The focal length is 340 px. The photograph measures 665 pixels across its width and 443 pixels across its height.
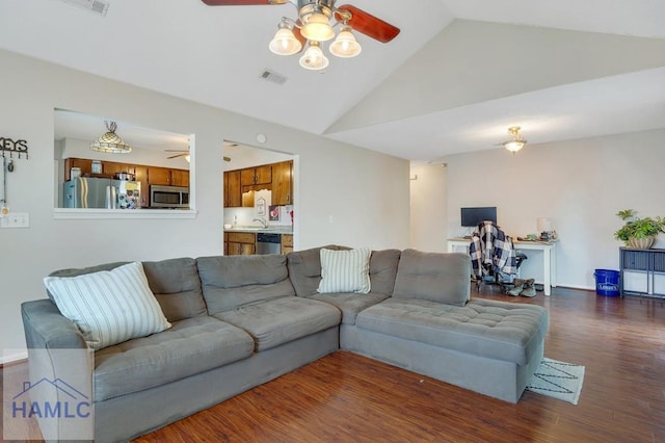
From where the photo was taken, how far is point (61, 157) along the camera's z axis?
598 cm

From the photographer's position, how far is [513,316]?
2.53 metres

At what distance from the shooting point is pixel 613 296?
504 centimetres

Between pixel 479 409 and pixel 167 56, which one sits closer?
pixel 479 409

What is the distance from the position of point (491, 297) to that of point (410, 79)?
10.6 ft

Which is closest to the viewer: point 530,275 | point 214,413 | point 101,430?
point 101,430

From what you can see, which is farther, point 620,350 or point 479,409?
point 620,350

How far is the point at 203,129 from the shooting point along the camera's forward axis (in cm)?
395

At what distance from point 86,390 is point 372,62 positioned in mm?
4084

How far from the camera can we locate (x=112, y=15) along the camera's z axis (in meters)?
2.73

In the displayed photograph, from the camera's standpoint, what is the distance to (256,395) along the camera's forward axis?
88.3 inches

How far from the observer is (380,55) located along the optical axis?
4.09 metres

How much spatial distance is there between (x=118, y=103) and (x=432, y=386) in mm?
3713

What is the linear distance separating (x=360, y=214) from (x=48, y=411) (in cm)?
497

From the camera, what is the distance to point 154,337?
2.07m

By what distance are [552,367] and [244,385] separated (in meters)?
2.32

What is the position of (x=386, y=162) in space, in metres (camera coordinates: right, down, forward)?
(1.07, -1.17, 6.81)

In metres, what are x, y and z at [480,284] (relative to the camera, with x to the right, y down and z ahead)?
(2.53, 1.07, 5.83)

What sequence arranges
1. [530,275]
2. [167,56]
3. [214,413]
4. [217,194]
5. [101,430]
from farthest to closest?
1. [530,275]
2. [217,194]
3. [167,56]
4. [214,413]
5. [101,430]

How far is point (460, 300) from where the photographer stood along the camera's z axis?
2.94 metres

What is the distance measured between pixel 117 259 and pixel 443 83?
4.04 m

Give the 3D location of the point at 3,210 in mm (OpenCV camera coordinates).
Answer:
(-2631, -87, 2732)

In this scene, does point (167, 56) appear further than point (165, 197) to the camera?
No
